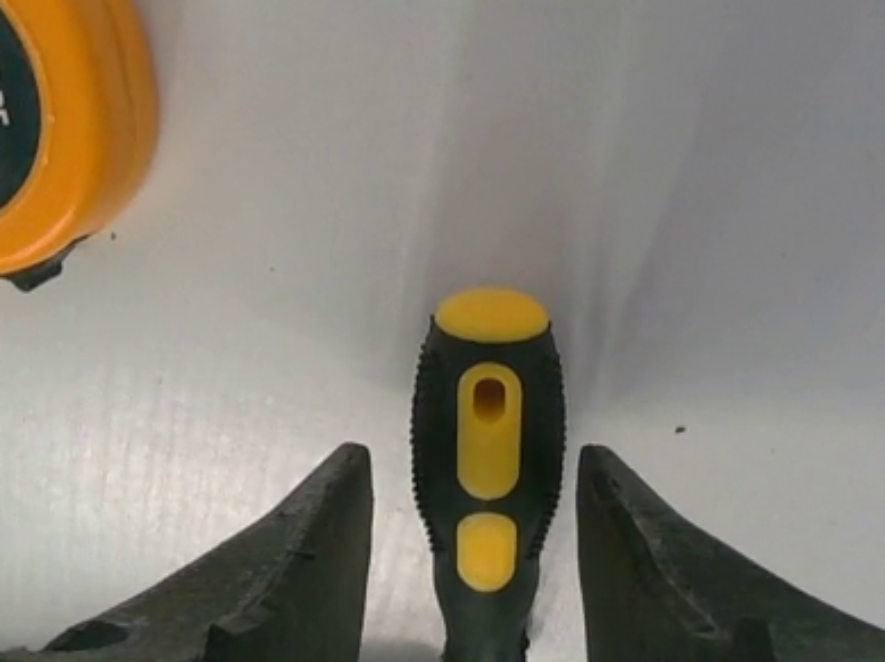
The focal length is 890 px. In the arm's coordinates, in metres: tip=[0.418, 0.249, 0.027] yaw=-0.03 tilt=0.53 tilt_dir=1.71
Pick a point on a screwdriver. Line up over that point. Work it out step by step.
Screwdriver: pixel (488, 426)
Where the gripper would land: (471, 459)
Error right in the picture ≈ 0.004 m
Error up in the picture ≈ 0.011 m
Picture right, in the arm's axes = (cos(yaw), sin(yaw)) = (cos(-0.03), sin(-0.03)) = (1.000, -0.030)
Picture up, in the arm's axes = (-sin(yaw), cos(yaw)) = (0.030, 1.000)
Move = error right · picture right + error up · picture up = 0.004 · (1.000, -0.030) + 0.011 · (0.030, 1.000) = (0.004, 0.011) m
Goal = tip + move = (0.418, 0.249) + (0.004, 0.011) = (0.422, 0.260) m
Length of the move = √(0.004² + 0.011²) = 0.012 m
Lined up before moving (within 0.02 m)? 0.012 < 0.02, so yes
